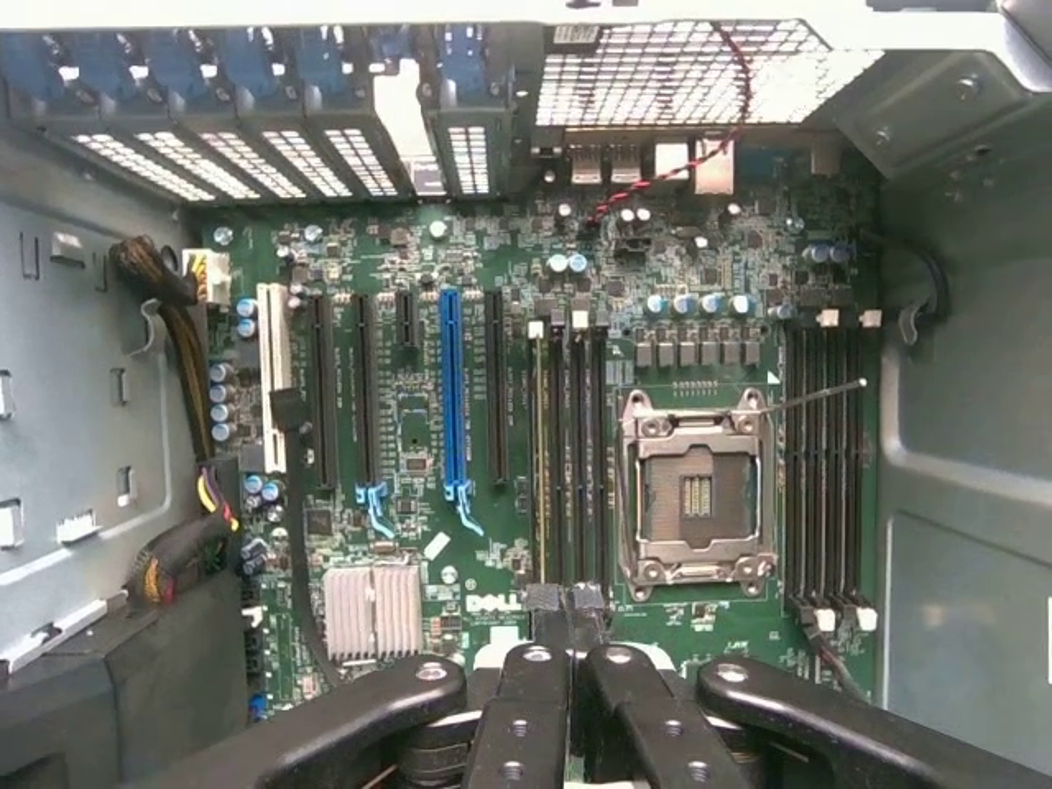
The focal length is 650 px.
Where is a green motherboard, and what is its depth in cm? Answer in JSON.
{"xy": [490, 336], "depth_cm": 30.1}
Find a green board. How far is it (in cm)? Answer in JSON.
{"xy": [378, 250], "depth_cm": 30.7}
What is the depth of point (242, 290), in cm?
30.5
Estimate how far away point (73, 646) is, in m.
0.203
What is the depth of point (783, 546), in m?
0.322
